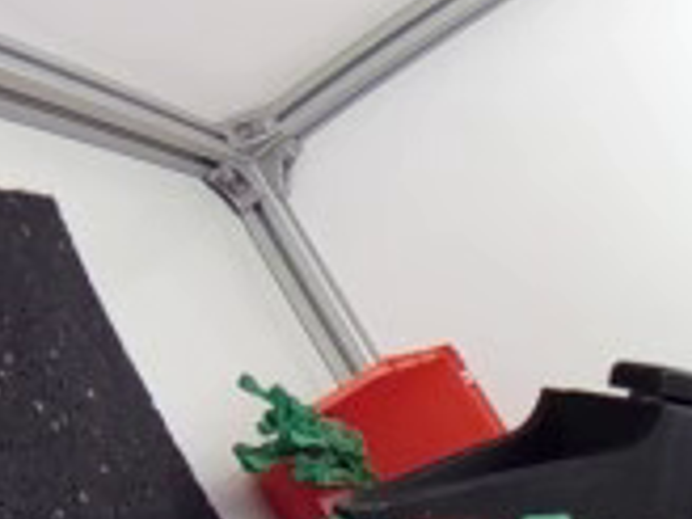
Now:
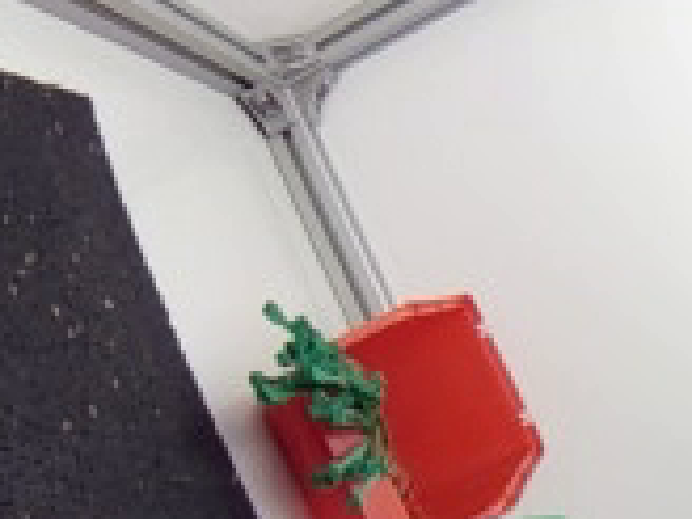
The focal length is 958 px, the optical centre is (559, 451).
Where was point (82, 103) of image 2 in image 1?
[47, 203]
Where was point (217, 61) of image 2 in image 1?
[180, 145]
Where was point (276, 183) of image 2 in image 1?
[253, 256]
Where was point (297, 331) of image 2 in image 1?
[274, 399]
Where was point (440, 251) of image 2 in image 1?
[421, 303]
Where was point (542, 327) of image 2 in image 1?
[528, 366]
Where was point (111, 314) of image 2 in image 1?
[94, 403]
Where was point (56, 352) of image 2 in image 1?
[43, 445]
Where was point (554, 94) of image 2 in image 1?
[513, 137]
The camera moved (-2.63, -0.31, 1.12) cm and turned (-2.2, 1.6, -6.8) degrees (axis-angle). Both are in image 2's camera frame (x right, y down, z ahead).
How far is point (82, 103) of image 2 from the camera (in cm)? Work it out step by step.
Match in image 1: (47, 203)
Lens distortion: too large to triangulate
Estimated depth ≈ 48.7 cm
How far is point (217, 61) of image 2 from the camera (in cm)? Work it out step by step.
Match in image 1: (180, 145)
Lens distortion: too large to triangulate
Estimated depth ≈ 72.2 cm
